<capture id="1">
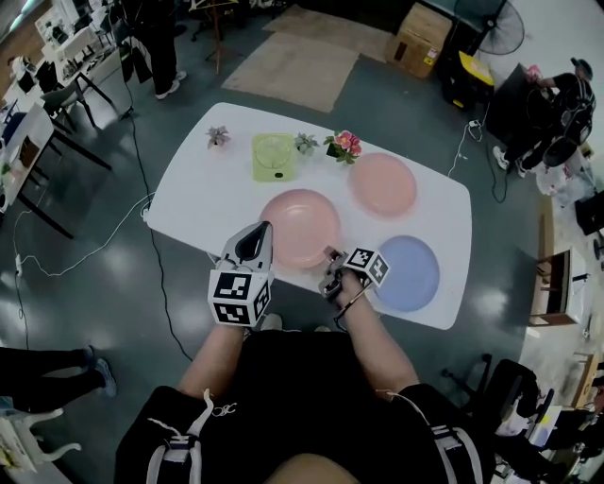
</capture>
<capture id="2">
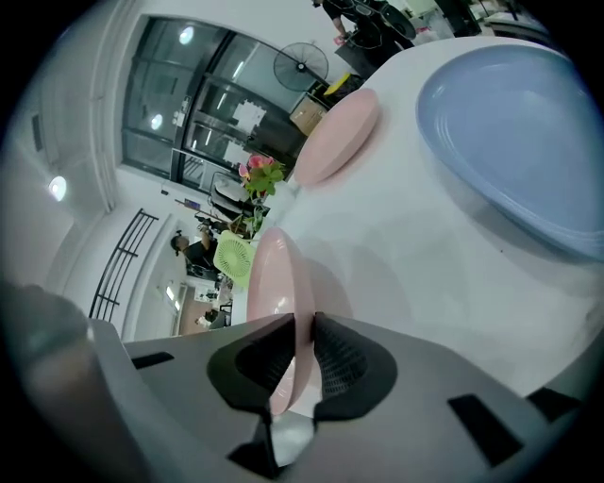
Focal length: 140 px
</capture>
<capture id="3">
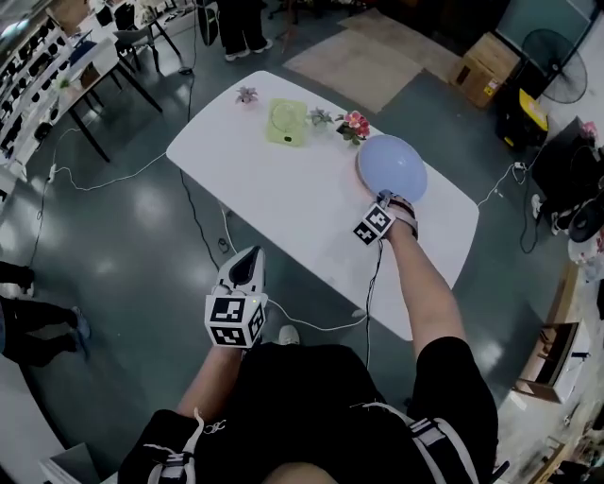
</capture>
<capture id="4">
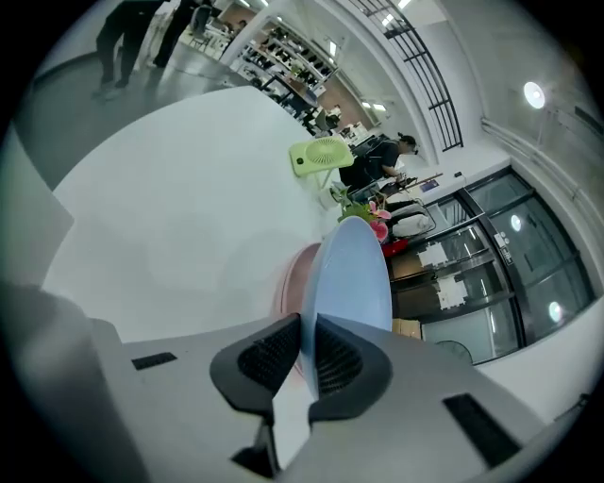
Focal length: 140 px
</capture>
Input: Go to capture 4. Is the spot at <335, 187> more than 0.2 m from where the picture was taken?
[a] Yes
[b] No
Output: [a] Yes
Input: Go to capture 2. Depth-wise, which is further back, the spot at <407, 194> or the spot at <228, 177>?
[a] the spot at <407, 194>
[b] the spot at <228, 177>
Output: [b] the spot at <228, 177>
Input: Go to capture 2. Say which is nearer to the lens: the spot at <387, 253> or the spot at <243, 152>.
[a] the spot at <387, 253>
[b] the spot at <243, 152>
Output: [a] the spot at <387, 253>
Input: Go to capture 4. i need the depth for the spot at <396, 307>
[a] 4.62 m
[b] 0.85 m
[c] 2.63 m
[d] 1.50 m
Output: [c] 2.63 m
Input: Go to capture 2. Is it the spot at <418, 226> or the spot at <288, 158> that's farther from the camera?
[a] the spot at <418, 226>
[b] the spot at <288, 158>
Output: [b] the spot at <288, 158>
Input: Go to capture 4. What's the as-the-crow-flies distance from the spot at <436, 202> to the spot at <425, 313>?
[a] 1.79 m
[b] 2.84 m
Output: [b] 2.84 m
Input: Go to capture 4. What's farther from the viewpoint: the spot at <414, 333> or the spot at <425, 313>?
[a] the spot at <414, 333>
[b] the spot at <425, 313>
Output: [b] the spot at <425, 313>
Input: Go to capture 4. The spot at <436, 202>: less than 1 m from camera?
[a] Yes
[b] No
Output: [b] No
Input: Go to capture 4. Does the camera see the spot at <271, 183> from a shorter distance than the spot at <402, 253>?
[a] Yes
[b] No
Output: [a] Yes
